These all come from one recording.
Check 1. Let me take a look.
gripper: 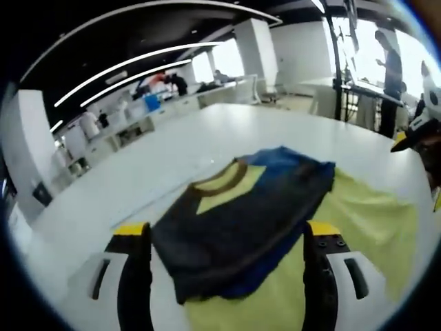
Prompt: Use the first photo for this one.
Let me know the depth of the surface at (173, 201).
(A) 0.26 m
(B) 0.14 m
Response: (A)

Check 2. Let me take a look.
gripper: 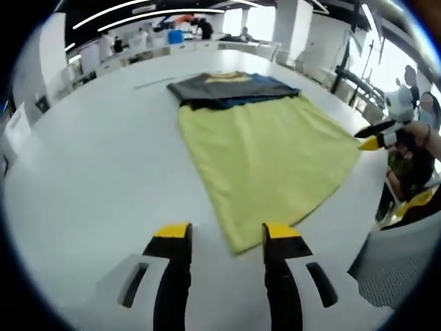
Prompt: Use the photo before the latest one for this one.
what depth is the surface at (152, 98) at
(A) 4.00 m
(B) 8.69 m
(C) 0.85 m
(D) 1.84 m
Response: (D)

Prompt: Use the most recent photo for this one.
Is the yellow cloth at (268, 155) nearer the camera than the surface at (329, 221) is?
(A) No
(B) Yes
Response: (A)

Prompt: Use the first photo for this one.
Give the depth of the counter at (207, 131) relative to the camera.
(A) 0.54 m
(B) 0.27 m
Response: (A)

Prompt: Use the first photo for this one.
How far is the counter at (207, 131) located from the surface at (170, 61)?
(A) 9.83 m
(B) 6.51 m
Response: (B)

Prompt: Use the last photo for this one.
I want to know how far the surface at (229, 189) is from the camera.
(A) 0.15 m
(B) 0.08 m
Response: (A)

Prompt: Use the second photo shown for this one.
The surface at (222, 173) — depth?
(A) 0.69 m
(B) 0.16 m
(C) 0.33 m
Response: (B)

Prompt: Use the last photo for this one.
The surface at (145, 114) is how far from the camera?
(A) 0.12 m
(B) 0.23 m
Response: (B)

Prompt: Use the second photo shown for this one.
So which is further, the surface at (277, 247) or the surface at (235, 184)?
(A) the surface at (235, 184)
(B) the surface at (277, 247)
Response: (A)

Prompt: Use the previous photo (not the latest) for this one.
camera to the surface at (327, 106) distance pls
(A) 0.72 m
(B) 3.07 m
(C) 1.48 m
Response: (C)

